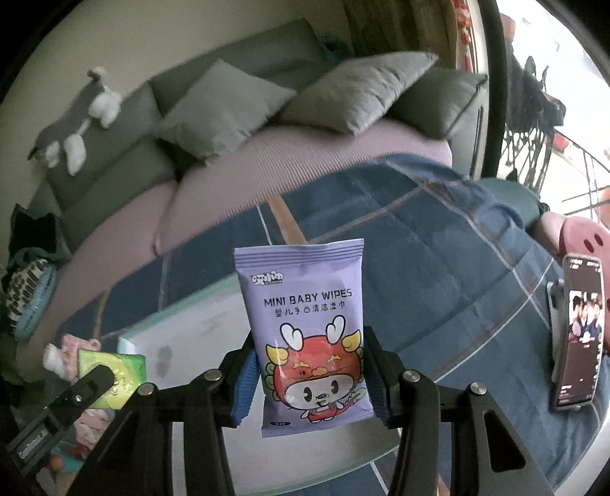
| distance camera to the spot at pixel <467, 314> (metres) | 0.19 |
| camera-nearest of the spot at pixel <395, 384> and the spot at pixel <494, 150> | spot at pixel <395, 384> |
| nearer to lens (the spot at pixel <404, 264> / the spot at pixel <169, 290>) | spot at pixel <404, 264> |
